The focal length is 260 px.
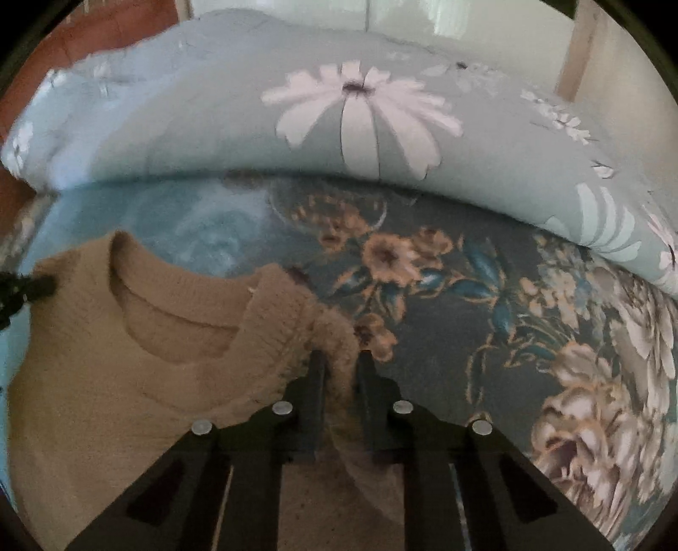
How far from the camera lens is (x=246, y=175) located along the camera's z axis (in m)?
0.219

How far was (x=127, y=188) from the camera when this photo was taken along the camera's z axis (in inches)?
9.54

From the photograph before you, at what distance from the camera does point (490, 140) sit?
16.1 centimetres

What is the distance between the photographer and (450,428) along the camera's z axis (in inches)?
2.72

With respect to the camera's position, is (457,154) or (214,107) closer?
(457,154)

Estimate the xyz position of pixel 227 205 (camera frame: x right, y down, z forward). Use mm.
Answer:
(-95, -74, 202)

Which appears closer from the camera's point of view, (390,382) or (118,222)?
(390,382)

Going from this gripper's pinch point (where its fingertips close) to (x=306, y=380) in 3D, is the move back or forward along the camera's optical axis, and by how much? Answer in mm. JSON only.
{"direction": "back", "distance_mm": 29}

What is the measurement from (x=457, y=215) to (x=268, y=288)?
0.157 m

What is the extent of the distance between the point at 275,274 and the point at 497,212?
0.633 feet

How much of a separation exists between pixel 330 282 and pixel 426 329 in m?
0.066

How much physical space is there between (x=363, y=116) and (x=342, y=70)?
158 millimetres

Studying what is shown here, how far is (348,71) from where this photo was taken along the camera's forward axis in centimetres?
24.1

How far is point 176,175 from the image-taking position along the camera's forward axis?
0.232m

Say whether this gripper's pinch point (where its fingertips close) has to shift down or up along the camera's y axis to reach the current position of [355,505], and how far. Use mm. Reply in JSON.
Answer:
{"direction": "down", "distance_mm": 67}

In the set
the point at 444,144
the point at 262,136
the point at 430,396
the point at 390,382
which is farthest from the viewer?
the point at 262,136

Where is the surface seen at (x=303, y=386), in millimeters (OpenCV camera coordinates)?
(-13, 37, 96)

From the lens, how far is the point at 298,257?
6.85 inches

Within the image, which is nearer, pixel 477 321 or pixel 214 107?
pixel 477 321

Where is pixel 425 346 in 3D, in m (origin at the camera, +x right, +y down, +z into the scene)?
(0.051, 0.032, 0.143)

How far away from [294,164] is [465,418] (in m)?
0.224

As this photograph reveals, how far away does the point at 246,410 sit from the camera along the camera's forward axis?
11.5 cm

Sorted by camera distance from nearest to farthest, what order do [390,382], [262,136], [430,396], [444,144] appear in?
1. [390,382]
2. [430,396]
3. [444,144]
4. [262,136]

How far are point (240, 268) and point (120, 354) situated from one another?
10.7 centimetres

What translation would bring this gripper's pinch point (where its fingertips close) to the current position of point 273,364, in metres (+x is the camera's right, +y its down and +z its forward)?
(-0.034, 0.001, 0.000)

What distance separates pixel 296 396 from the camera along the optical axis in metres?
0.090

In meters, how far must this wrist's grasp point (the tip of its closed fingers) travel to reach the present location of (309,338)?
0.020
